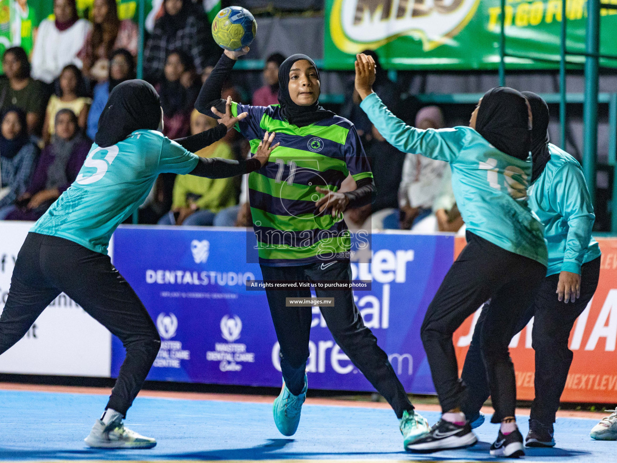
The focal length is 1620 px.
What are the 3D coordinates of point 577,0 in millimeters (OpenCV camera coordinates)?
(2853, -2444, 17156)

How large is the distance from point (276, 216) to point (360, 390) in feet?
15.6

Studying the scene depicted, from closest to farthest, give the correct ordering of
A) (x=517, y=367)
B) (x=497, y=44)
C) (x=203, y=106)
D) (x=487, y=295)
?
(x=487, y=295) < (x=203, y=106) < (x=517, y=367) < (x=497, y=44)

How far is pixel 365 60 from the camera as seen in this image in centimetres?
883

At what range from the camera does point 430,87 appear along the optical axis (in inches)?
776

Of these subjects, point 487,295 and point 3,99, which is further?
point 3,99

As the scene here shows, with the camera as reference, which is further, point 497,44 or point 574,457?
point 497,44

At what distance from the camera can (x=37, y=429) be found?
10.4 m

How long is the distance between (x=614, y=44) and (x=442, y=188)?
2725mm

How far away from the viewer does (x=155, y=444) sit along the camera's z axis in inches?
365

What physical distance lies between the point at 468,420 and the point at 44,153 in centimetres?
1038

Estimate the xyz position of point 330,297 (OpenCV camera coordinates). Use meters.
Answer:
(0.12, 0.38, 9.23)

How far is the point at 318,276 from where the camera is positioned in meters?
9.36

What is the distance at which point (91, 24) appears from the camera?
20219 millimetres

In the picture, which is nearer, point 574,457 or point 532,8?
point 574,457

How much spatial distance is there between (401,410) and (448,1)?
31.3 feet

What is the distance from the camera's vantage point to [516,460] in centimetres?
851

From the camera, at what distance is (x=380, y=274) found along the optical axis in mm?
13992

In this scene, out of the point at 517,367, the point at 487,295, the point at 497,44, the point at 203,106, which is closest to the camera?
the point at 487,295

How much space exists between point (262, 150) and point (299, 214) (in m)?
0.44

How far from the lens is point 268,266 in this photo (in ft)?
31.7

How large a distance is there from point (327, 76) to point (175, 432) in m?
10.7

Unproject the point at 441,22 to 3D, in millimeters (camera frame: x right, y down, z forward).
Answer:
(1478, -2320, 18015)
